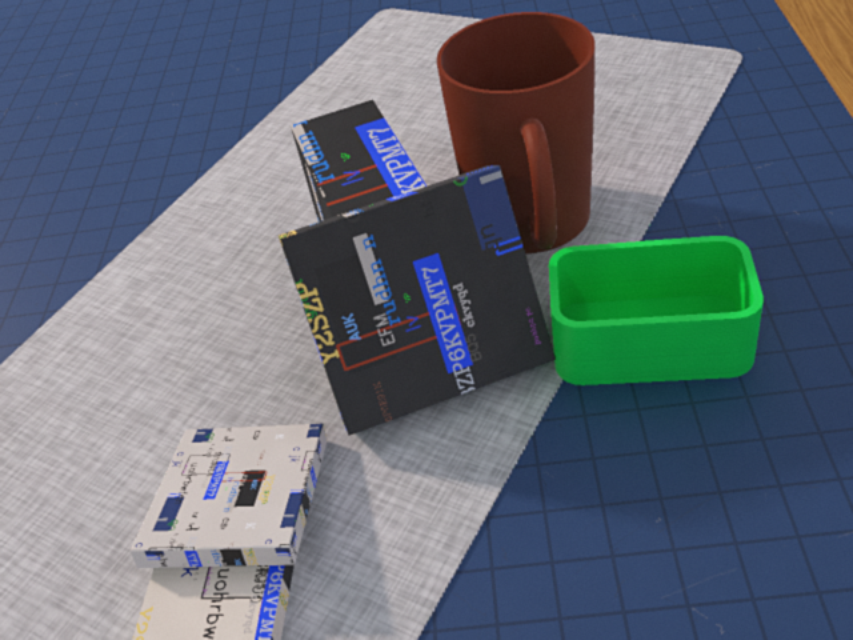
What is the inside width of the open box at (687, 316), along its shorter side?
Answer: around 4.5cm
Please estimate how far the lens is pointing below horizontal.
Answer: around 44°
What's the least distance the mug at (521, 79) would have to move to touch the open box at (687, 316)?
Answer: around 0.8cm
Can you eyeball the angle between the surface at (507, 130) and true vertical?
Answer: around 2°
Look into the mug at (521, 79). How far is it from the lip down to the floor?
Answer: around 9.6cm
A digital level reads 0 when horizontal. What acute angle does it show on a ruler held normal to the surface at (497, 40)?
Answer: around 2°
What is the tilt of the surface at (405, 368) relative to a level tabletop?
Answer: around 58°
